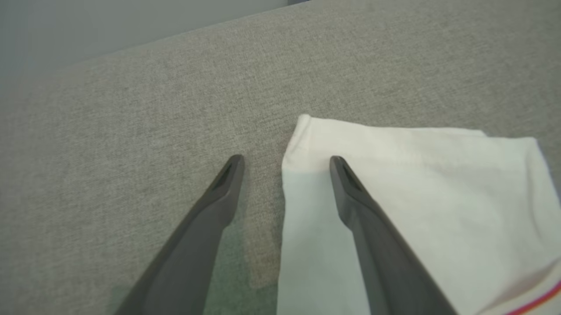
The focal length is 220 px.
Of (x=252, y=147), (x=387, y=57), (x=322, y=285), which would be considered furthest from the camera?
(x=387, y=57)

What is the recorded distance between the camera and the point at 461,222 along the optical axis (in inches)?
3.71

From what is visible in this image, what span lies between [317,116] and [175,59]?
10.0 cm

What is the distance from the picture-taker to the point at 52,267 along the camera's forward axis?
94mm

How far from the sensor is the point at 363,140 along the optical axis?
0.367 feet

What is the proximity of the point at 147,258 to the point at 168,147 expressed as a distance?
0.054 metres

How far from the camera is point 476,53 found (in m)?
0.133

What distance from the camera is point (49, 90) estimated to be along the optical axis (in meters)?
0.134

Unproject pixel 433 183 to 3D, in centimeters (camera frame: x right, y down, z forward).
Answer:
(7.4, 1.6, 10.1)

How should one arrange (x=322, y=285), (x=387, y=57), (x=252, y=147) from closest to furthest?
1. (x=322, y=285)
2. (x=252, y=147)
3. (x=387, y=57)

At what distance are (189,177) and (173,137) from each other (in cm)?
2.5

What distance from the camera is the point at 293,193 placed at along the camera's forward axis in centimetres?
10.4

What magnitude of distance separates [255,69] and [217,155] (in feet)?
0.193

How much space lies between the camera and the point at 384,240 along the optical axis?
6.3cm

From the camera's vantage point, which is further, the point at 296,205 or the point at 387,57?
the point at 387,57

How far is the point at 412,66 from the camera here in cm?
12.9

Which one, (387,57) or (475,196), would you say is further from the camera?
(387,57)

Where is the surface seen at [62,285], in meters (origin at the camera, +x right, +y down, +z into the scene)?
(-0.100, 0.062, 0.092)

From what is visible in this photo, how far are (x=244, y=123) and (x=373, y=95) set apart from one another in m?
0.075

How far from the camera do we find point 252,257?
9.5 centimetres

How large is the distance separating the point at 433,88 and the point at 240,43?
0.403 feet

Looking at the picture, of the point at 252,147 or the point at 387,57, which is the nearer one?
the point at 252,147

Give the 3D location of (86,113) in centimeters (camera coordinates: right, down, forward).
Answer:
(-11.5, -2.3, 12.4)
